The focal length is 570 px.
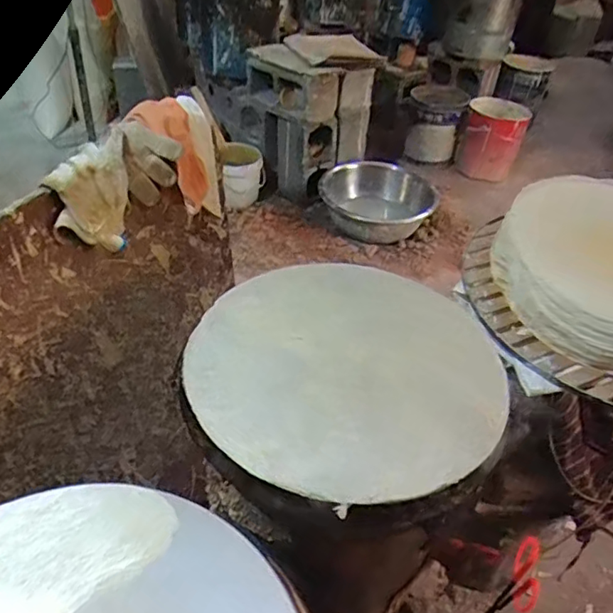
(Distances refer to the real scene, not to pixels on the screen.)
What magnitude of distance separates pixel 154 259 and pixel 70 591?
553 mm

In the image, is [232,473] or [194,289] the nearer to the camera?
[232,473]

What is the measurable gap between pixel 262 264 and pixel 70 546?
189.7cm

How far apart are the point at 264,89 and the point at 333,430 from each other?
2.311 metres

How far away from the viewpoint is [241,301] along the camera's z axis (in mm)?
766

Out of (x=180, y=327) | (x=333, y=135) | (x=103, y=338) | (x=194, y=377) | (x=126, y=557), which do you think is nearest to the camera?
(x=126, y=557)

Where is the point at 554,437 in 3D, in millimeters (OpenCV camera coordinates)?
(482, 255, 1102)

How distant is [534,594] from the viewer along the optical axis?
92.6 cm

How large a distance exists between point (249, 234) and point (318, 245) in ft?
1.027

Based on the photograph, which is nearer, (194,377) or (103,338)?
(194,377)

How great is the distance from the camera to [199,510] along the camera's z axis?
532 mm

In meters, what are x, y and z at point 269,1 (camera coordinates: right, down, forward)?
(-0.165, -1.344, 2.501)

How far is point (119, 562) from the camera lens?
488 mm

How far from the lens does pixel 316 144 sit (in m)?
2.621

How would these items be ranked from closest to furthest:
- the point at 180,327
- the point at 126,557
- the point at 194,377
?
the point at 126,557
the point at 194,377
the point at 180,327

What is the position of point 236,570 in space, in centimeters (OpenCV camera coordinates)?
(-6.1, 23.2, 49.7)

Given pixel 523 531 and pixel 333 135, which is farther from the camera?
pixel 333 135

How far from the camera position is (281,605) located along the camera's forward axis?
1.600 feet

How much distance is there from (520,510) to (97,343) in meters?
0.869

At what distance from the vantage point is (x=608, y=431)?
3.990ft

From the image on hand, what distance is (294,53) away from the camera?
8.292 ft

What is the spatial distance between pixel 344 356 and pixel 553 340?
33.2cm

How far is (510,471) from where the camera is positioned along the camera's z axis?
104.6 centimetres
